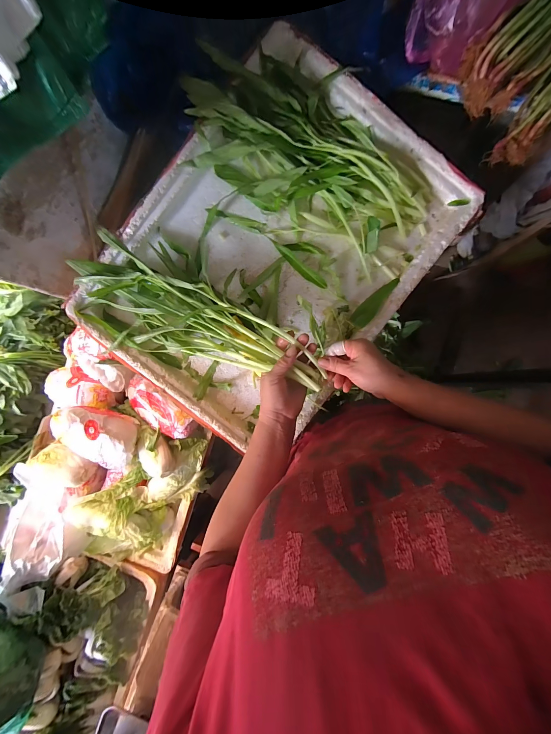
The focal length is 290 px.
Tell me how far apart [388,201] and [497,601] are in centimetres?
50.9

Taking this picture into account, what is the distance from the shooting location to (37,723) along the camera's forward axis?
63.4cm

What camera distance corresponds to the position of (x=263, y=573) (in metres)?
0.192

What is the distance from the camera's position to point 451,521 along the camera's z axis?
0.575ft

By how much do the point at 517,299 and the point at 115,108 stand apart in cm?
140.6

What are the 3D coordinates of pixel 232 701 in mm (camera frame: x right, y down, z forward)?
(-24, 191, 163)

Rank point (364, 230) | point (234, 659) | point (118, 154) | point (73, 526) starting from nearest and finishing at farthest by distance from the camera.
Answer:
point (234, 659), point (364, 230), point (118, 154), point (73, 526)

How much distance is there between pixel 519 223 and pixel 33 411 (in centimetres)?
141.3

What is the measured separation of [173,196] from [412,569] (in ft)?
1.887

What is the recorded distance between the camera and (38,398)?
0.897 metres

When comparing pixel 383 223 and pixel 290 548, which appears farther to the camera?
pixel 383 223

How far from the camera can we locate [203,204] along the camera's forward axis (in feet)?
1.636

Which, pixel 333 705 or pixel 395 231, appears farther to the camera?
pixel 395 231

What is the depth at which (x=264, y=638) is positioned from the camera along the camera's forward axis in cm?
17.0

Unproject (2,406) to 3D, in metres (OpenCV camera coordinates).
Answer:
(-0.800, 0.114, 0.841)

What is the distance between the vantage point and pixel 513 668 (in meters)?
0.132

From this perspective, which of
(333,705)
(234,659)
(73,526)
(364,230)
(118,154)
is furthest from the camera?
(73,526)

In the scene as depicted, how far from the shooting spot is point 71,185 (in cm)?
49.2

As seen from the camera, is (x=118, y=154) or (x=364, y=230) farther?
(x=118, y=154)

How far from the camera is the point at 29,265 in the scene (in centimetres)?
47.1

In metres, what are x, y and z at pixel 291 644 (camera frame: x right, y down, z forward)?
(0.009, 0.157, 0.162)

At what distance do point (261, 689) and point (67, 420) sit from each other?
617mm

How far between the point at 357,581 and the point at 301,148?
56.7cm
